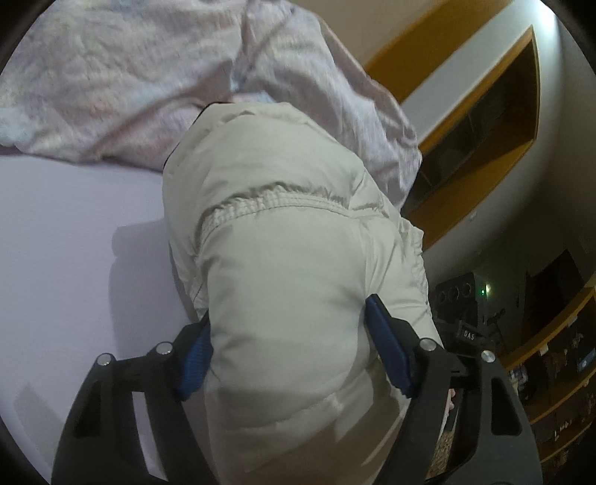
Between the point at (297,310) and the stand at (458,295), the one lying at greater depth is the stand at (458,295).
The point at (343,326) has a depth from the camera of 3.7 in.
In camera coordinates, the point at (333,332) has a depth of 3.6 in.
Measured point to point, the stand at (458,295) and the point at (243,90) are 16.9 in apart.
Of the point at (163,412) and the point at (478,129), the one nearer the lens is the point at (163,412).
